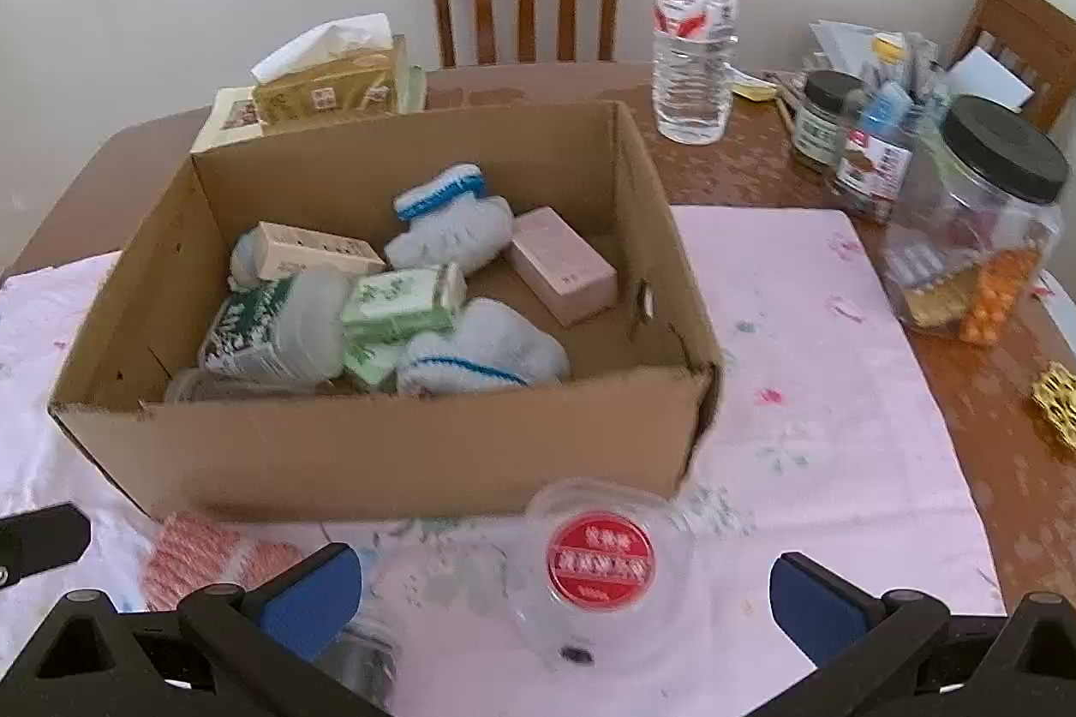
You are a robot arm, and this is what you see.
(1) How wide is the pink box @ [577, 283] from the gripper's point of view?
Solution: roughly 4.4 centimeters
(2) how far away is the brown cardboard box @ [634, 411] from the pink box @ [577, 283]
Solution: About 14.6 centimeters, straight-line.
(3) How far back from the lens is the pink box @ [577, 283]?
Solution: The pink box @ [577, 283] sits about 36.4 centimeters away.
